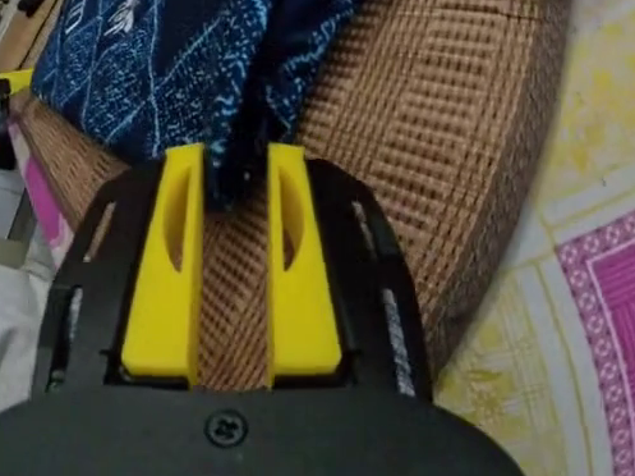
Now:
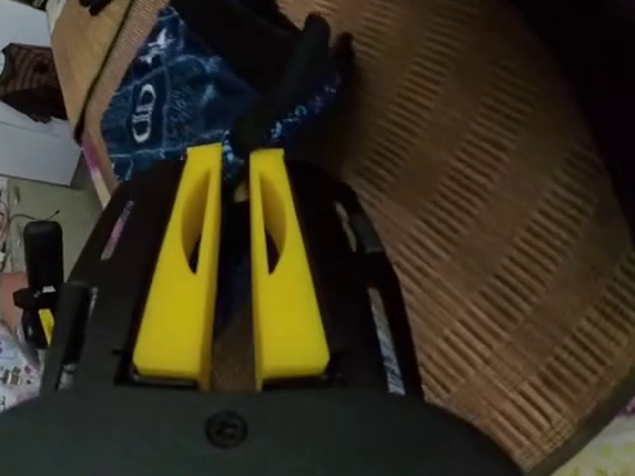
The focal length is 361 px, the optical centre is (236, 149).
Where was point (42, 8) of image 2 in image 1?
out of view
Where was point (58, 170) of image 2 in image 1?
out of view
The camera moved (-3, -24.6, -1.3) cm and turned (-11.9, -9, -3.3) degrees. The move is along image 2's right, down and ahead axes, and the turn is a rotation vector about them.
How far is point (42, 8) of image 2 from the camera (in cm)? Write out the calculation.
In image 1: out of view, so can't triangulate
Depth: about 212.9 cm
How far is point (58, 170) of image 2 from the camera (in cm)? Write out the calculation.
In image 1: out of view, so can't triangulate
Depth: about 277.2 cm
